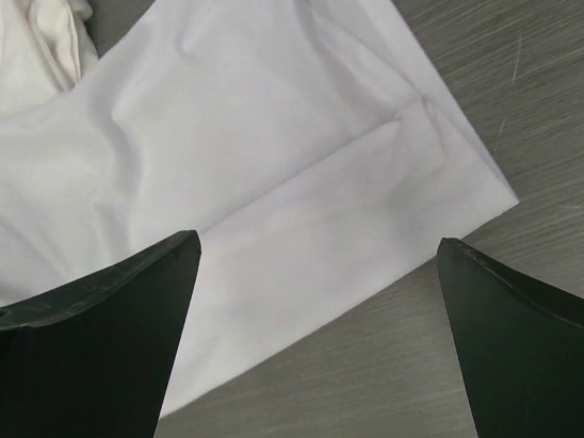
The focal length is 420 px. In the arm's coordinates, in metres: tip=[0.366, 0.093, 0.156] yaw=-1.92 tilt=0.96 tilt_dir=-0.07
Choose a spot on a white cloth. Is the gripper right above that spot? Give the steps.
White cloth: pixel (271, 113)
Going straight down, the gripper lands at: (393, 232)
Offset right in the image ~ -0.089 m
Offset up in the image ~ 0.085 m
Image right, in the arm's axes = (cos(yaw), sin(yaw)) = (cos(-1.92), sin(-1.92)) = (-0.342, -0.940)
Image up, in the arm's axes = (-sin(yaw), cos(yaw)) = (0.940, -0.342)
Move = offset right * image right + offset up * image up = -0.089 * (-0.342, -0.940) + 0.085 * (0.940, -0.342) = (0.110, 0.055) m
Goal = tip + move = (0.366, 0.093) + (0.110, 0.055) = (0.476, 0.148) m
Length of the move = sqrt(0.110**2 + 0.055**2) = 0.123 m
Lined up (within 0.02 m)? 0.123 >= 0.02, so no
